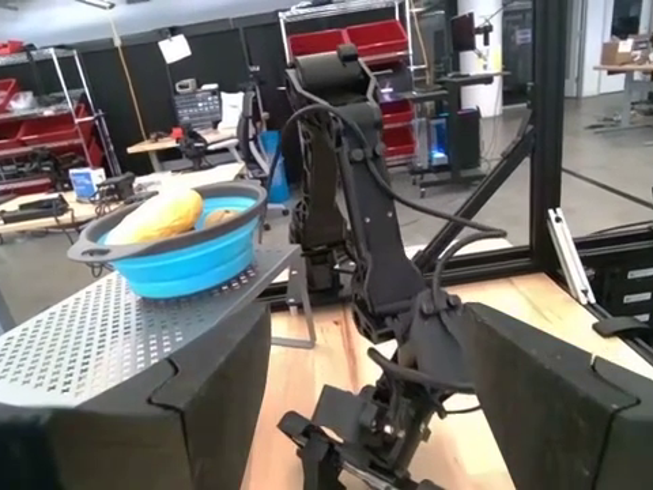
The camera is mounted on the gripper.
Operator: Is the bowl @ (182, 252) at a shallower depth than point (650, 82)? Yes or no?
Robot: Yes.
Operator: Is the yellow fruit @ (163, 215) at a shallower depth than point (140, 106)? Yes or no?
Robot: Yes.
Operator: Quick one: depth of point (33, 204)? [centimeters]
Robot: 204.8 centimeters or so.
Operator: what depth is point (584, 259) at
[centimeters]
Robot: It's 71.3 centimeters away.
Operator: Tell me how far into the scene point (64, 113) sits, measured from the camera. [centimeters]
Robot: That's 384.5 centimeters.
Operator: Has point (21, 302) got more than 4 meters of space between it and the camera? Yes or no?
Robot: No.
